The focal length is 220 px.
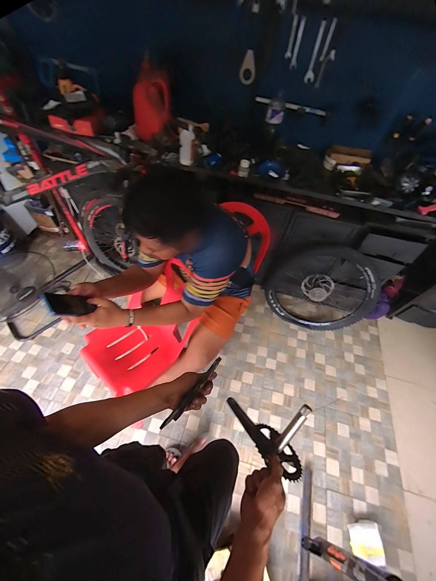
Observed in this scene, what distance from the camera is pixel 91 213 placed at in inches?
56.16

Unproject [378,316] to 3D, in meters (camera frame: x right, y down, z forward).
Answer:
(1.251, 0.205, 1.719)

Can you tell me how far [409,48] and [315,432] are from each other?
1.90 meters

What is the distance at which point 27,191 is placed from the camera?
975 millimetres

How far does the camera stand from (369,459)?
48.27 inches

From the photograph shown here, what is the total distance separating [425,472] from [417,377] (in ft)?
1.91

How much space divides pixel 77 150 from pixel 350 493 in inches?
92.45

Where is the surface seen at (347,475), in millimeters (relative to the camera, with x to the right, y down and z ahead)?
(697, 997, 1189)

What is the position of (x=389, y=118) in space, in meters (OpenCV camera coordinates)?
(0.864, -0.870, 1.116)

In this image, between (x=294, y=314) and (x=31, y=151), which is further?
(x=294, y=314)

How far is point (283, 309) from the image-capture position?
164.1 cm

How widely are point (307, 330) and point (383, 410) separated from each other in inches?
25.14

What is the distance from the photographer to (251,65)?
1.08 meters

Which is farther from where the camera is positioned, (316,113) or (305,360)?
(305,360)

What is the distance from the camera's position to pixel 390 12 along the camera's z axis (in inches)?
33.78

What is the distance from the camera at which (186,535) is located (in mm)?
435

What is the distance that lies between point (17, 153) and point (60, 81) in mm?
529

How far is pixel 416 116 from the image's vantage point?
108.3cm

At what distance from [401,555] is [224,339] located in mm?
1298

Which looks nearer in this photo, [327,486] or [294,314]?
[327,486]

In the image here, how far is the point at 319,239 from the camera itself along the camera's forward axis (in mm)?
1306
